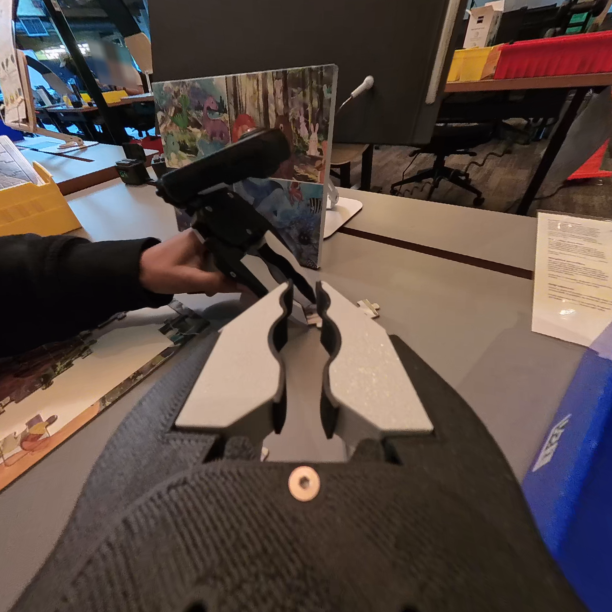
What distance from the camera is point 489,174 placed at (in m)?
2.314

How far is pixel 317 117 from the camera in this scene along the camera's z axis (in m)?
0.285

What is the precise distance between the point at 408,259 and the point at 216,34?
0.403 metres

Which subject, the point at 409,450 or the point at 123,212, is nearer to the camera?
the point at 409,450

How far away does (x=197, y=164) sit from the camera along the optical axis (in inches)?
8.06

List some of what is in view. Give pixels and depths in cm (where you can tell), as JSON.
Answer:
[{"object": "yellow bin", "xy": [30, 205], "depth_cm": 47.6}, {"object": "upright picture panel", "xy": [265, 96], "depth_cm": 30.5}, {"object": "partly assembled puzzle board", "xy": [83, 381], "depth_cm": 26.7}, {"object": "printed sheet", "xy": [572, 281], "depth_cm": 30.5}, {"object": "blue box", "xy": [579, 430]}]

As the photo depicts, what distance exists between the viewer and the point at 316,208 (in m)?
0.329

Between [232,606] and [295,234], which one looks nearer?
[232,606]

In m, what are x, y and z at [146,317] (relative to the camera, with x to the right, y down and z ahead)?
(-0.204, 0.015, 0.328)

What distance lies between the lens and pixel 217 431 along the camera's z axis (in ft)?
0.207

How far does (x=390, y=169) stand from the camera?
2611mm

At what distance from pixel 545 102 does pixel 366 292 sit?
1540mm

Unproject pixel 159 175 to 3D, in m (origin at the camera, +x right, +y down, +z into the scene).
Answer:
(-0.399, -0.356, 0.699)

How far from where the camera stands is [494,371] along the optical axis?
0.770 feet

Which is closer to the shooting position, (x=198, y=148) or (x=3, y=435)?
(x=3, y=435)

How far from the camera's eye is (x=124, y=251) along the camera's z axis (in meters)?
0.251

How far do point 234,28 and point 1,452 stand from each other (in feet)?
1.725

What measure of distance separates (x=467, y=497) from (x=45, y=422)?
1.108 ft
